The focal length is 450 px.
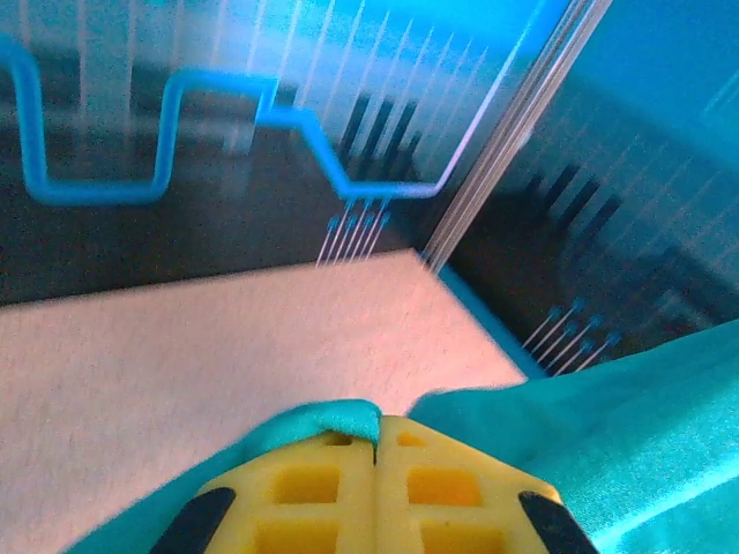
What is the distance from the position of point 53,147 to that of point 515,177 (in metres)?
0.669

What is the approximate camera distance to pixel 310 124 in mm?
558

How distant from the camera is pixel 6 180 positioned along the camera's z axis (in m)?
0.412

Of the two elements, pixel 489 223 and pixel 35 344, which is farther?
pixel 489 223

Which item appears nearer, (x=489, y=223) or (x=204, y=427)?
(x=204, y=427)

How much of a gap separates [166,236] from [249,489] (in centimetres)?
54.9

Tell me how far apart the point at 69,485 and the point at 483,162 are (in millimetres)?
734

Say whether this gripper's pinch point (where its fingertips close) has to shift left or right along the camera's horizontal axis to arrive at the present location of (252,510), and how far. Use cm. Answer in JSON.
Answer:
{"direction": "left", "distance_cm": 1.7}

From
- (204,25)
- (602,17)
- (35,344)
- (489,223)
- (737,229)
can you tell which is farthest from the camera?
(489,223)

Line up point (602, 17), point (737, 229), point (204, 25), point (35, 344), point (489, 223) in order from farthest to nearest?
point (489, 223), point (602, 17), point (737, 229), point (35, 344), point (204, 25)

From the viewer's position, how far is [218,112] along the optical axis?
0.482m

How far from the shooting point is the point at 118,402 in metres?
0.466

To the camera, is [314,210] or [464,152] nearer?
[314,210]

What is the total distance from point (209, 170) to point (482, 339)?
0.517 meters

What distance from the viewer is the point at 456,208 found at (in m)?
0.855

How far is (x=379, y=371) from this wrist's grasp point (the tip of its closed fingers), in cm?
55.5

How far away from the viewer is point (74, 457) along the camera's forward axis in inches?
16.30

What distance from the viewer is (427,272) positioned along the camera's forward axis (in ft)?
2.854

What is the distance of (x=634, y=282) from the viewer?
0.660m

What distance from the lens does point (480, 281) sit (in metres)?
0.874

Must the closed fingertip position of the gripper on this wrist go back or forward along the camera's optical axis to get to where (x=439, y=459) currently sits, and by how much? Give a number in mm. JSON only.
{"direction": "back", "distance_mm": 21}

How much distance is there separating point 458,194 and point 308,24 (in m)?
0.456

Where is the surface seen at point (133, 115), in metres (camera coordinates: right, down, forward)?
(-0.231, -0.157, 0.436)

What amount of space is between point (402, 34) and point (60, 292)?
50.9 cm

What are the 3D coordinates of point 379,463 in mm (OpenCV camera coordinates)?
(2, 30, 71)

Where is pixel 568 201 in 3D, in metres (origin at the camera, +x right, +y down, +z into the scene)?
(0.321, -0.121, 0.720)

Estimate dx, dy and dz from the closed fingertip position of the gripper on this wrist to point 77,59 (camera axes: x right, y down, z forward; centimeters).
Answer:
(-25.0, -22.0, 28.6)
